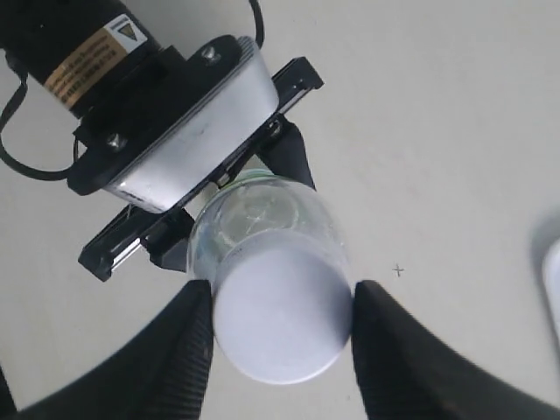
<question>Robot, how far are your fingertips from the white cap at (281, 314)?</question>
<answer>23 millimeters</answer>
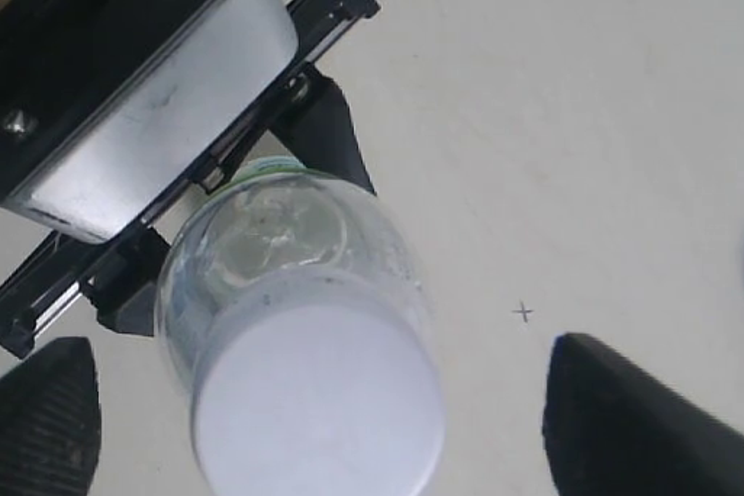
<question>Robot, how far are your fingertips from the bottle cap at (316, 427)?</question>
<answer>9 millimeters</answer>
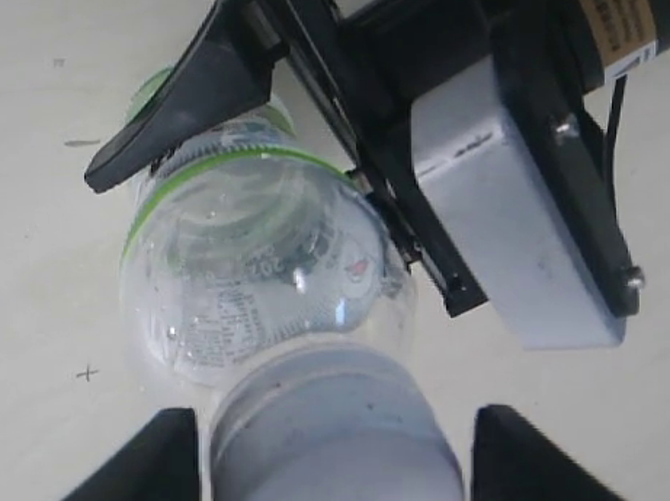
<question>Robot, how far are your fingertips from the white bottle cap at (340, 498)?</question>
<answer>9 millimeters</answer>
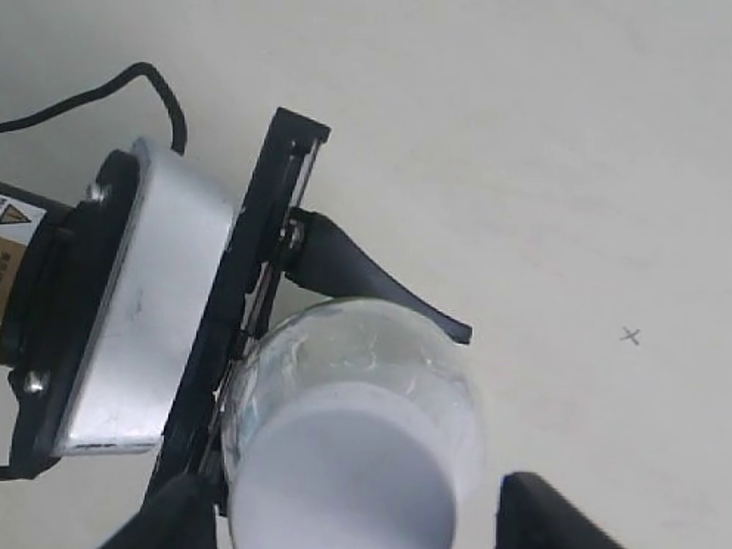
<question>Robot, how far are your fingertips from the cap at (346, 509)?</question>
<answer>5 millimeters</answer>
